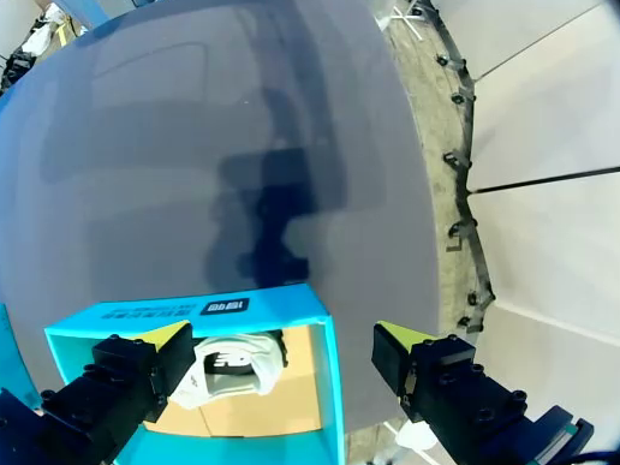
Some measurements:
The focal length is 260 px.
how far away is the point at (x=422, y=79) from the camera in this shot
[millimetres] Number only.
1276

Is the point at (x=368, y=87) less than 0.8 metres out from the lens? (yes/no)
Yes

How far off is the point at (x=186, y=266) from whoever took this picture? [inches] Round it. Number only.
13

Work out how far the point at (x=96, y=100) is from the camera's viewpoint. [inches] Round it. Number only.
12

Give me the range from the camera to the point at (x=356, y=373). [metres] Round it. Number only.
0.39

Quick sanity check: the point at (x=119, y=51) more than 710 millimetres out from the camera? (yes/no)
No

